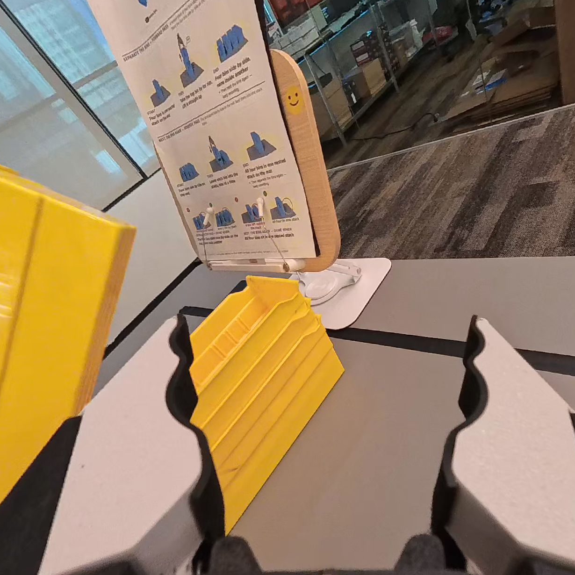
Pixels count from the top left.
- viewer distance to pixel 208,104 (meters): 0.51
- distance between pixel 99,383 and pixel 208,104 (meters): 0.66
- viewer distance to pixel 99,383 (meters): 0.89
- less depth (pixel 296,350 vs pixel 360,223): pixel 296,350
- pixel 319,3 or pixel 534,189 nearer camera: pixel 534,189
- pixel 27,39 camera depth (meters): 2.96
- line length pixel 360,223 to pixel 319,3 (meters): 2.38
- Distance (pixel 296,350, pixel 27,39) (meters): 3.44
